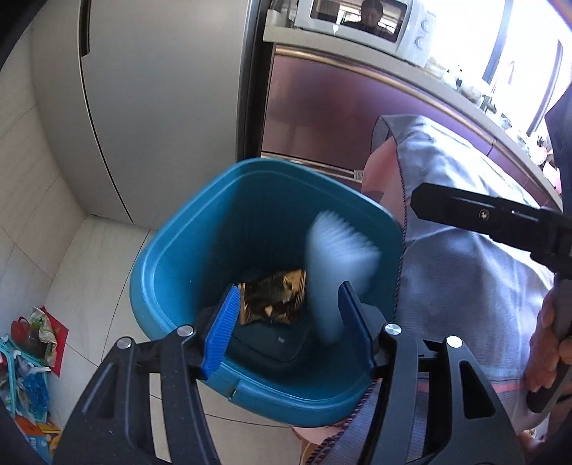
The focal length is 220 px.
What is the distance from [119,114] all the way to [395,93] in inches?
28.05

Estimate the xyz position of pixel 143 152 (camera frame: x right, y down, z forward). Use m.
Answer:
(-0.415, -0.225, 0.504)

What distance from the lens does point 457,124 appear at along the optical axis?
0.413 metres

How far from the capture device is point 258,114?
51.5 centimetres

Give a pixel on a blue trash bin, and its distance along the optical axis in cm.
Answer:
[200,250], 19.3 cm

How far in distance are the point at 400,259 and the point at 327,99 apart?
454 millimetres

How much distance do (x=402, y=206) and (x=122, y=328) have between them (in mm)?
943

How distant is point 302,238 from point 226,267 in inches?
3.87

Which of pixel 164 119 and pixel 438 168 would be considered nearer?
pixel 438 168

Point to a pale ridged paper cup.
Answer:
(336, 271)

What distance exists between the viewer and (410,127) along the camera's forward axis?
27.1 centimetres

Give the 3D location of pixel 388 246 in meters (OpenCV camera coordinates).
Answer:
(0.085, 0.013, 0.173)

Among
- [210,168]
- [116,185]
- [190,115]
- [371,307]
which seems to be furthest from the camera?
[116,185]

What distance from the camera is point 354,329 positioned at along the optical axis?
8.4 centimetres

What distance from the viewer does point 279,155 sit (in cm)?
60.3

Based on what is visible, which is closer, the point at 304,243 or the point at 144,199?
the point at 304,243

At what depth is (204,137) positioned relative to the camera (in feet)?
1.540

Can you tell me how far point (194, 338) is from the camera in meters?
0.069

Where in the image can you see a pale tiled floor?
(89, 258)

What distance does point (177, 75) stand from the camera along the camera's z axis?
338mm
